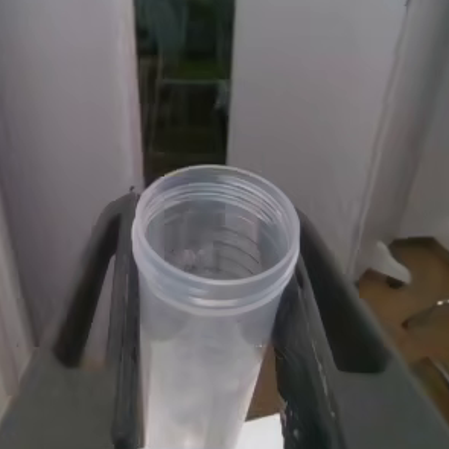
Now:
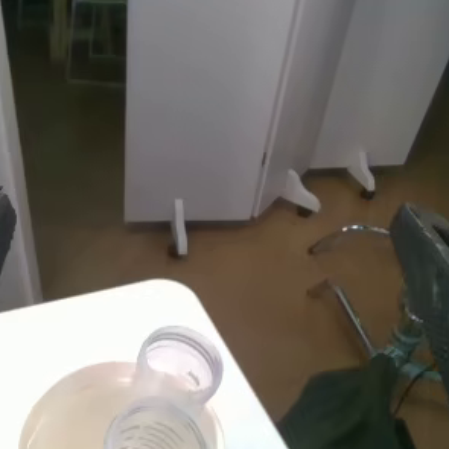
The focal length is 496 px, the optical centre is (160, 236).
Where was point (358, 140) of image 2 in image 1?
[448, 210]
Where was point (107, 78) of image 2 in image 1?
[186, 150]
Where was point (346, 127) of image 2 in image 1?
[433, 198]
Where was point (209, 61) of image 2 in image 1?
[304, 150]
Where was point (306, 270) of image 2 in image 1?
[403, 344]
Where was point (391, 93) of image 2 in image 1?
out of view
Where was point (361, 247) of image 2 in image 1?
out of view
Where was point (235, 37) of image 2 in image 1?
[329, 128]
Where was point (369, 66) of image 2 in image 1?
out of view
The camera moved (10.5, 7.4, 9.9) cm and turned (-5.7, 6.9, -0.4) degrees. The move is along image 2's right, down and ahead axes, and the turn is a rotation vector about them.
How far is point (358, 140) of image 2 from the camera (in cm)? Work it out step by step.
Same point in image 1: (448, 210)
Lens distortion: small
With the camera's turn undone = (448, 210) rotated by (5.7, -6.9, 0.4) degrees = (376, 165)
Shift in y = 165 - 140 = 25 px
Pixels from centre = 165 - 236 = -71 px
Depth = (focal length * move down - pixels from centre * move ahead) / shift = (496 * 7.4 - (-71) * 9.9) / 25 = (3670.4 - (-702.9)) / 25 = 4373.3 / 25 = 174.9 cm
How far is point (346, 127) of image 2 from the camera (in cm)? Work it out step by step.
Same point in image 1: (433, 198)
Lens distortion: small
With the camera's turn undone = (433, 198) rotated by (5.7, -6.9, 0.4) degrees = (363, 153)
Shift in y = 153 - 127 = 26 px
Pixels from centre = 153 - 236 = -83 px
Depth = (focal length * move down - pixels from centre * move ahead) / shift = (496 * 7.4 - (-83) * 9.9) / 26 = (3670.4 - (-821.7)) / 26 = 4492.1 / 26 = 172.8 cm
